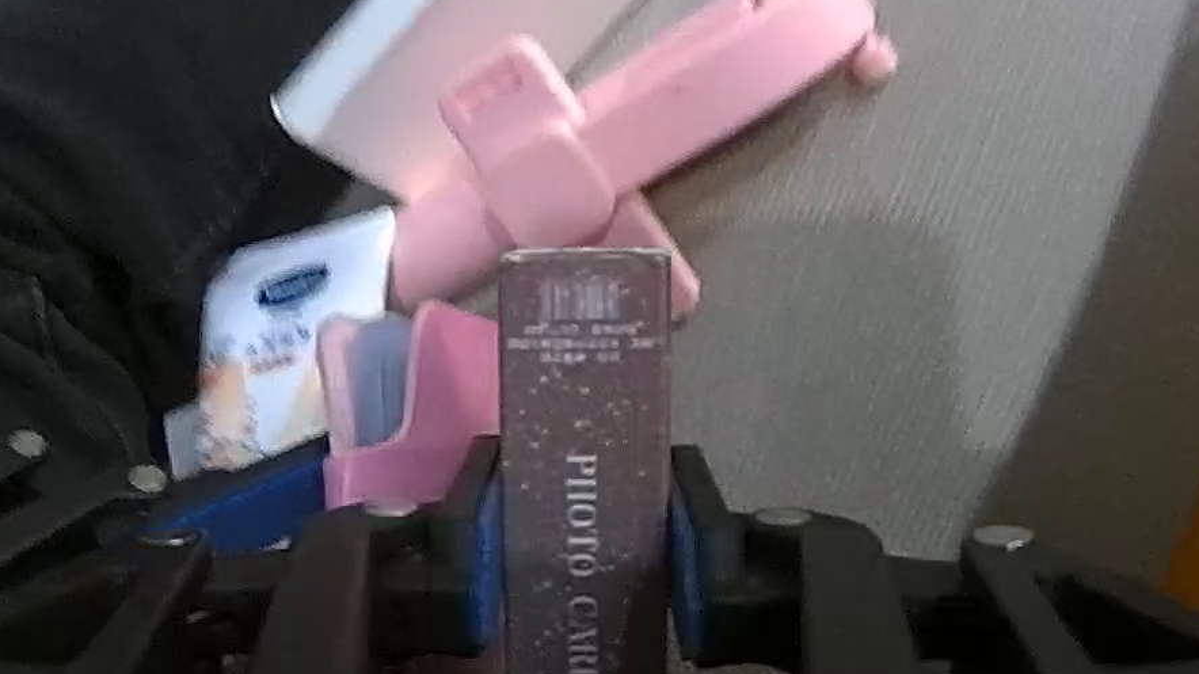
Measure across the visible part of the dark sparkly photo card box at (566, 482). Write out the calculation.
True size ≈ 2.0 cm
Edges: (500, 481), (670, 485)
Size in pixels = √((670 − 500)² + (485 − 481)²) = 170 px
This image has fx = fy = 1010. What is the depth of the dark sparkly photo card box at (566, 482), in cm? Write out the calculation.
Depth = focal length × true size ÷ size in pixels = 1010 × 2.0 ÷ 170 = 11.9 cm
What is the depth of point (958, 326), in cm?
21.5
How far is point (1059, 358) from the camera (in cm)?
20.3
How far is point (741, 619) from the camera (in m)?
0.093
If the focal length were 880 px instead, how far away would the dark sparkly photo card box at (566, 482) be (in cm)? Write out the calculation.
Depth = focal length × true size ÷ size in pixels = 880 × 2.0 ÷ 170 = 10.4 cm
